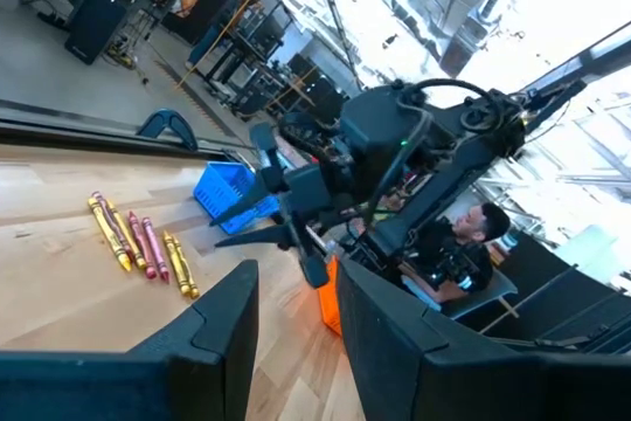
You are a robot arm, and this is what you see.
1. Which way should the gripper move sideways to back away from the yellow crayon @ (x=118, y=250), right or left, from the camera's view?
Right.
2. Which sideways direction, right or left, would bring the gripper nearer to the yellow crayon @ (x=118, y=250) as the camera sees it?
Left.
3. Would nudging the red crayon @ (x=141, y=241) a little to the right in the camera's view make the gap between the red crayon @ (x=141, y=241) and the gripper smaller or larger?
Smaller.
